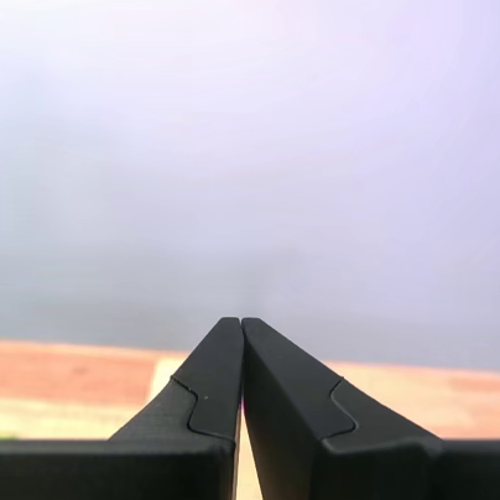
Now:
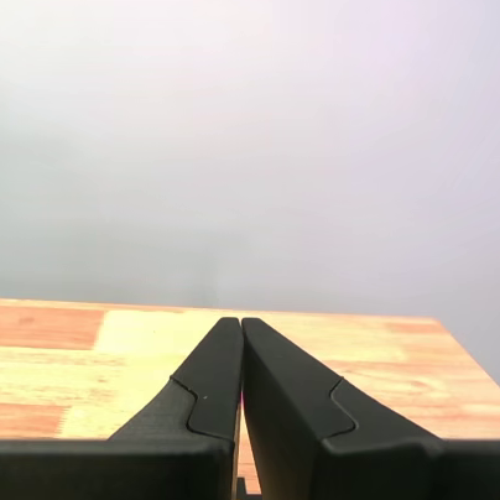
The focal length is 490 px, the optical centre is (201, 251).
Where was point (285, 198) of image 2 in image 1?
[335, 223]
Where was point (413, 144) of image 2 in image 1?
[473, 166]
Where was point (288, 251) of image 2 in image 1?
[339, 276]
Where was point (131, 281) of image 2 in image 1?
[178, 305]
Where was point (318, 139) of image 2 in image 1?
[370, 162]
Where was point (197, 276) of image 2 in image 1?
[244, 300]
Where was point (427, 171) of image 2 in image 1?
[488, 194]
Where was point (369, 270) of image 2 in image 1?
[424, 296]
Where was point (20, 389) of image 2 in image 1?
hidden
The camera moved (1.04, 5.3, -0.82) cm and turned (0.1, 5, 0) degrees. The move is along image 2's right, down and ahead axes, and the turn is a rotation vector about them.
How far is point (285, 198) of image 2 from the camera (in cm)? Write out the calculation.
In image 1: (335, 223)
Lens distortion: small
Corrected for the turn = (335, 223) rotated by (-0.1, -5, 0) degrees = (290, 224)
Parallax in y = 224 − 198 = 26 px
Pixels from centre = 224 − 251 = -27 px
Depth = (focal length × move down − pixels from centre × move ahead) ÷ parallax = (490 × 5.3 − (-27) × (-0.82)) ÷ 26 = (2597 − 22.14) ÷ 26 = 2574.86 ÷ 26 = 99.0 cm
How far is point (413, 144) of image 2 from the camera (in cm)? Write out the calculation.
In image 1: (473, 166)
Lens distortion: small
Corrected for the turn = (473, 166) rotated by (-0.1, -5, 0) degrees = (419, 170)
Parallax in y = 170 − 144 = 26 px
Pixels from centre = 170 − 251 = -81 px
Depth = (focal length × move down − pixels from centre × move ahead) ÷ parallax = (490 × 5.3 − (-81) × (-0.82)) ÷ 26 = (2597 − 66.42) ÷ 26 = 2530.58 ÷ 26 = 97.3 cm
